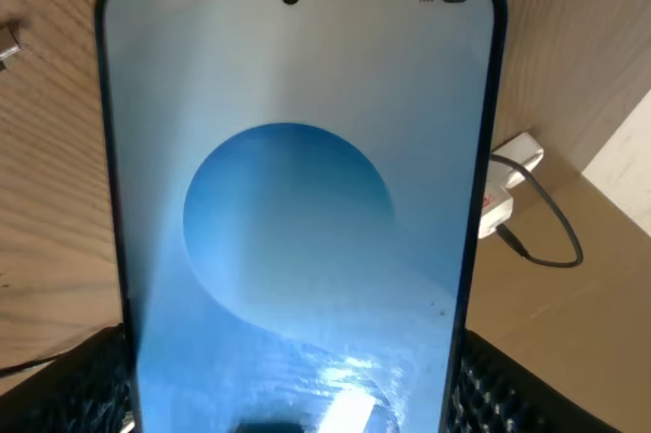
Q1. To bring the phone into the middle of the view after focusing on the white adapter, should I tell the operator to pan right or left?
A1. left

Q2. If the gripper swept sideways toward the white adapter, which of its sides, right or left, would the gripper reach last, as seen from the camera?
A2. right

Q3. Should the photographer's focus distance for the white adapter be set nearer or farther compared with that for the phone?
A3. farther

